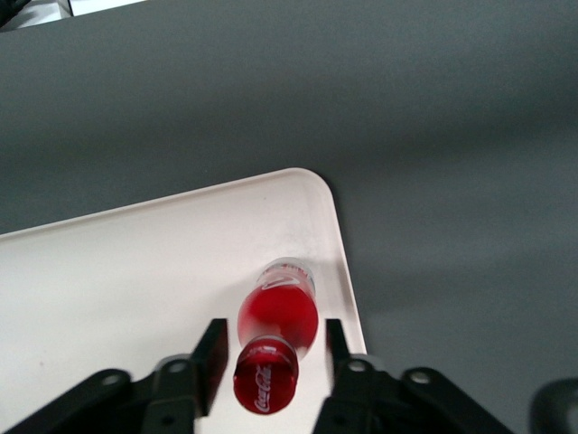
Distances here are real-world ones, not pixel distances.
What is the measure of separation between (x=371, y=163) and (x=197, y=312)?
0.707 feet

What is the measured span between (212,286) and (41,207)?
0.587 feet

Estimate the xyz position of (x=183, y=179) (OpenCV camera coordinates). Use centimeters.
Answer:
(-10.2, -3.5, 32.5)

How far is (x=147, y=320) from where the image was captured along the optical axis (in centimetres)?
32.9

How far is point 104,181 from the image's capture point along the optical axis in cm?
32.5

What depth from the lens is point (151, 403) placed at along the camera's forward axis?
0.276 ft

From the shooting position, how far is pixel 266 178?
32.3 centimetres

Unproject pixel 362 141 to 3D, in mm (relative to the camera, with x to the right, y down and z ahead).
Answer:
(64, -70, 323)

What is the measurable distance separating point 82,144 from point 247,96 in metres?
0.16

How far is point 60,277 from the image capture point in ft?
1.08

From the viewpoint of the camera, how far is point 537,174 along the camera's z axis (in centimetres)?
32.3

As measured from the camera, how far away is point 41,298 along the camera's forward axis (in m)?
0.33

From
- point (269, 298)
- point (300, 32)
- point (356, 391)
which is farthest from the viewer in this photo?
point (300, 32)

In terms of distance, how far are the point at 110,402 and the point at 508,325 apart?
34.8cm

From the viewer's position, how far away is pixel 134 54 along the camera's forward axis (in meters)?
0.32

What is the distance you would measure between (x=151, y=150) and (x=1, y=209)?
15.4 cm

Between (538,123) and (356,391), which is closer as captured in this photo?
(356,391)

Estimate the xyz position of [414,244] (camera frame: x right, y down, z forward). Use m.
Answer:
(0.114, 0.026, 0.325)

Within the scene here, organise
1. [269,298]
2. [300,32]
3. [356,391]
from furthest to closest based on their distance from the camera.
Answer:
[300,32], [269,298], [356,391]

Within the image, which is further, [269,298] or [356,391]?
[269,298]

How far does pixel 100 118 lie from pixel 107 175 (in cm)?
5.4

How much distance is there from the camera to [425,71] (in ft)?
1.05

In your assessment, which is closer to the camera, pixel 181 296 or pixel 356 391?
pixel 356 391
